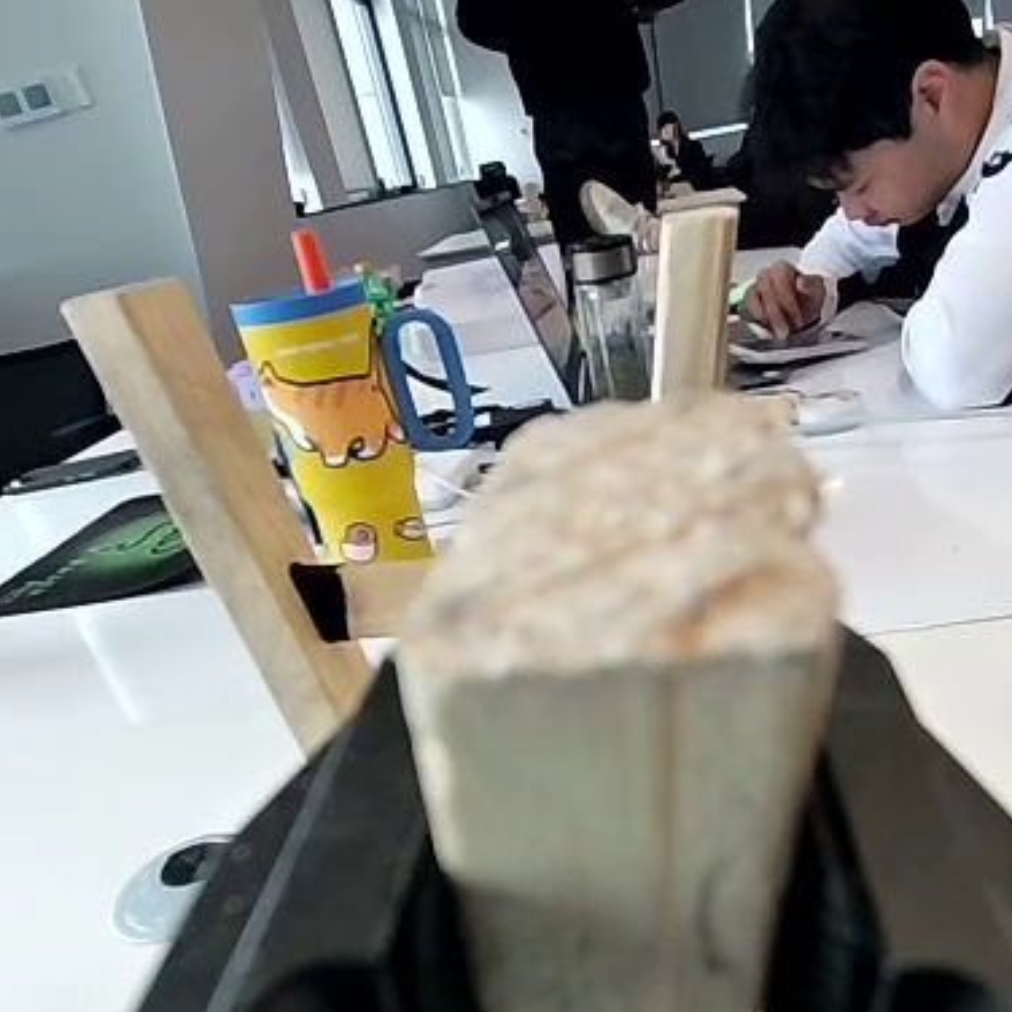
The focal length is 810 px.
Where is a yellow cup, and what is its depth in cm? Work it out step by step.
Location: (310, 345)
Edge pixels: (288, 443), (396, 411)
Apparent size = √((396 − 288)² + (443 − 411)²) = 113 px
Real size ≈ 7.4 cm
Depth = focal length × real size ÷ apparent size = 810 × 7.4 ÷ 113 = 53.0 cm
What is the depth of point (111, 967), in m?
0.321
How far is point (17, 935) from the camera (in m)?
0.346
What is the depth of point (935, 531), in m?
0.527
